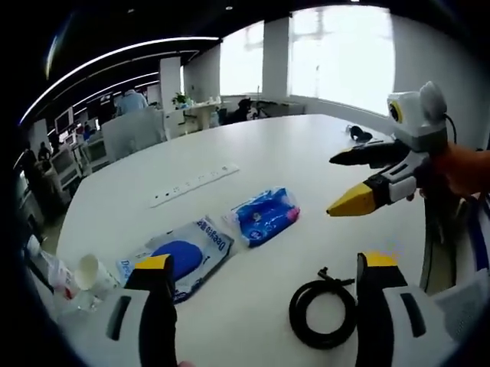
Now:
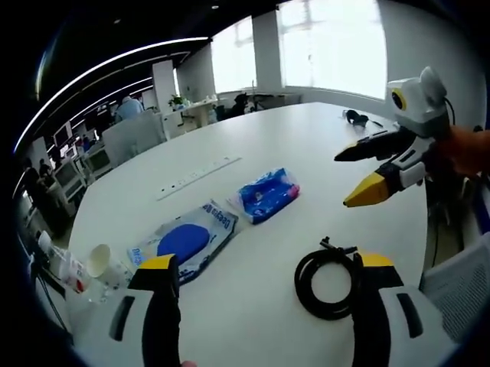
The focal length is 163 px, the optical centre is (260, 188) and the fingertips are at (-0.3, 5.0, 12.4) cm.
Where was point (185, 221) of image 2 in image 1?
[177, 237]
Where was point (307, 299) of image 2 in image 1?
[301, 329]
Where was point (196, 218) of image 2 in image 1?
[189, 235]
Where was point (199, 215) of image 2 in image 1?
[192, 232]
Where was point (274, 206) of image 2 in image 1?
[272, 229]
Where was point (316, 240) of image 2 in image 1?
[314, 269]
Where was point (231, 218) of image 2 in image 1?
[226, 240]
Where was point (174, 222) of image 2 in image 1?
[166, 236]
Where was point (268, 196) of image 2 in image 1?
[266, 217]
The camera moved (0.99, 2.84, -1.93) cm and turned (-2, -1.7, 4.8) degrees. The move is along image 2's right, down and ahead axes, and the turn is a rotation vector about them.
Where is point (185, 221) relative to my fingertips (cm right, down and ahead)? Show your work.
In image 1: (177, 237)
Lens distortion: too large to triangulate
Estimated depth ~ 29.6 cm
Right of the camera ~ -14.9 cm
Down from the camera ~ 6.6 cm
From the fingertips = (right, down, depth) - fingertips = (-14.9, 6.6, 29.6) - (-0.3, 5.0, 12.4) = (-14.6, 1.6, 17.2) cm
Between the fingers? no
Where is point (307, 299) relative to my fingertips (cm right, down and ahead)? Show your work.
In image 1: (301, 329)
Lens distortion: too large to triangulate
Estimated depth ~ 17.0 cm
Right of the camera ~ 6.2 cm
Down from the camera ~ 14.5 cm
From the fingertips = (right, down, depth) - fingertips = (6.2, 14.5, 17.0) - (-0.3, 5.0, 12.4) = (6.5, 9.5, 4.6) cm
Between the fingers? no
